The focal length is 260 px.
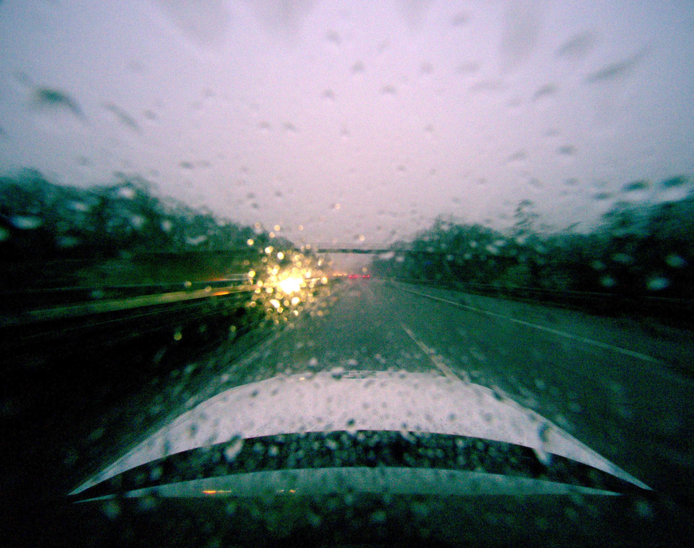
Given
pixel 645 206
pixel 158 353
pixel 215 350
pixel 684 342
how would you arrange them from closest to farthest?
1. pixel 158 353
2. pixel 215 350
3. pixel 684 342
4. pixel 645 206

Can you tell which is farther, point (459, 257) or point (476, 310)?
point (459, 257)

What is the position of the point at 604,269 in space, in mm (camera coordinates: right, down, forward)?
(33833, -365, 34711)

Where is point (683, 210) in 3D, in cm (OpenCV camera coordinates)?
(4631, -858, 3624)

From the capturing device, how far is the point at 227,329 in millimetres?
6622

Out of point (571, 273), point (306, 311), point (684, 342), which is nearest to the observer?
point (684, 342)

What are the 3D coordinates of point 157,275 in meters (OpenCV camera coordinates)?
(-28.87, 0.44, 38.46)

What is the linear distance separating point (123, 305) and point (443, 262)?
43170 millimetres

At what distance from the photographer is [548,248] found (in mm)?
36054

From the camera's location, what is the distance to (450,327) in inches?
294

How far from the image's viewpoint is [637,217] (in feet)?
106

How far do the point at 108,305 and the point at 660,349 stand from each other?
10.6 metres

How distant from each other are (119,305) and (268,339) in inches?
111

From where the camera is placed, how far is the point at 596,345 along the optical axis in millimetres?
5548

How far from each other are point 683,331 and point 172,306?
42.0 ft

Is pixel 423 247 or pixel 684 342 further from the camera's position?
pixel 423 247

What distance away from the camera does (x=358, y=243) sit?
42.4 meters

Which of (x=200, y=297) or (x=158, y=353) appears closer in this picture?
(x=158, y=353)

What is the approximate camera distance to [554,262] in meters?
40.6

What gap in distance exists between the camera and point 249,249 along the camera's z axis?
140ft

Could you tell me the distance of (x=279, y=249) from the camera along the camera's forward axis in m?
42.6

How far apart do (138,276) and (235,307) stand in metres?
33.9

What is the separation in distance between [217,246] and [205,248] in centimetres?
206
